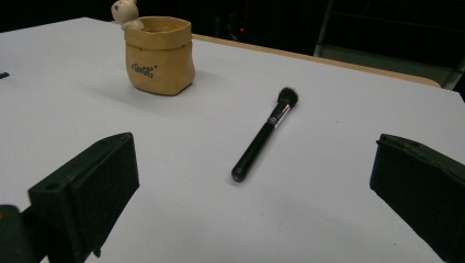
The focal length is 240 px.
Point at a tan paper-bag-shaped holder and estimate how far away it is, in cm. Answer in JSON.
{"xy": [160, 68], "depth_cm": 27.0}
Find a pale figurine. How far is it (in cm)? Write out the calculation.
Position in the image: (125, 11)
Endpoints: (114, 19), (137, 12)
Size in pixels = √((137 - 114)² + (19 - 12)²) = 24 px
Actual size ≈ 2.6 cm
Depth = focal length · actual size / size in pixels = 240 · 2.6 / 24 = 26.0 cm
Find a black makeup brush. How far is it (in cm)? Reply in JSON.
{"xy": [287, 98], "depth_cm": 26.7}
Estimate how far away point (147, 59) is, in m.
0.266
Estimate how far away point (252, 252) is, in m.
0.141
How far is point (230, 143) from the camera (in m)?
0.224
